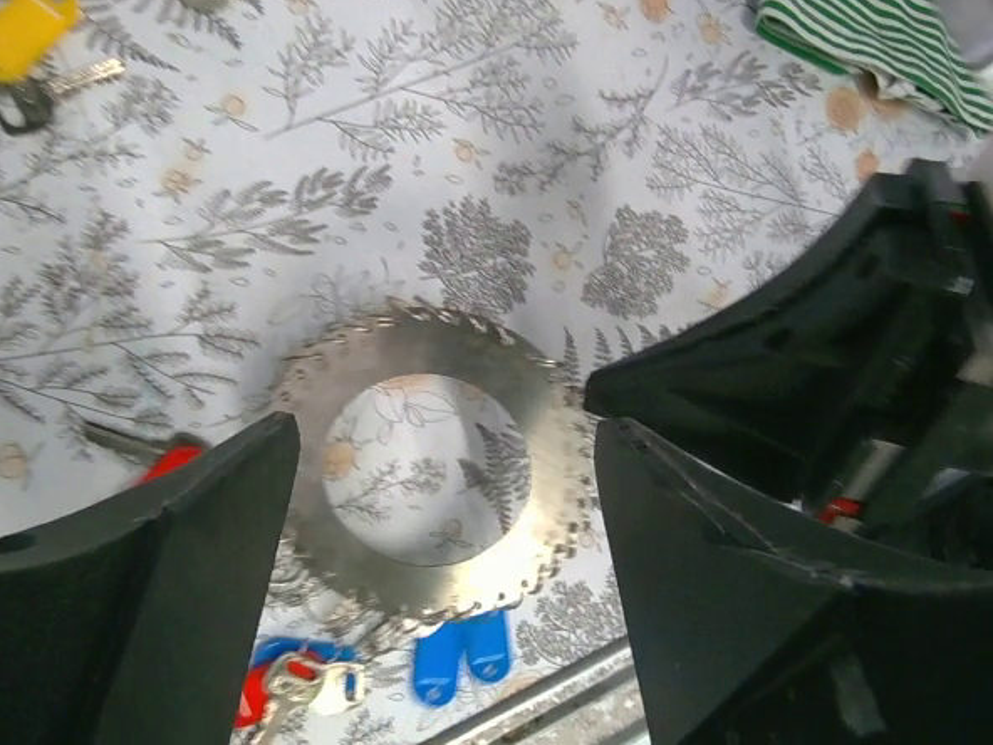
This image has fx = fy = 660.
Side of the yellow key at pixel (37, 15) with respect to the end effector: left or right?
1) right 2) left
2) left
how much further does the gripper need to advance to be level with the yellow key at pixel (37, 15)
1) 32.3 centimetres 2) 10.6 centimetres 3) 56.3 centimetres 4) 18.5 centimetres
4) 18.5 centimetres
